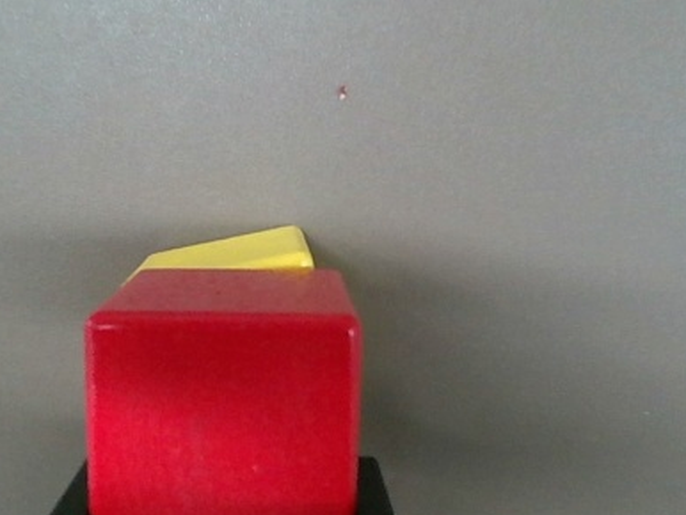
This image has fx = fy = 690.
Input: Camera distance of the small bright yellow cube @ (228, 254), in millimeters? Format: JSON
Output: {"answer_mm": 195}
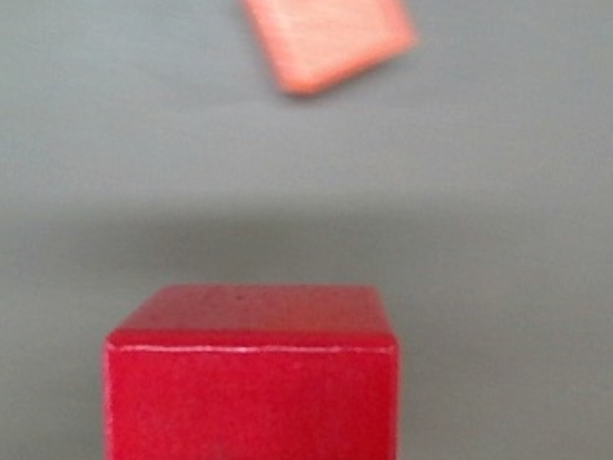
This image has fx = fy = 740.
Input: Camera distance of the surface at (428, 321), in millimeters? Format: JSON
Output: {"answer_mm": 360}
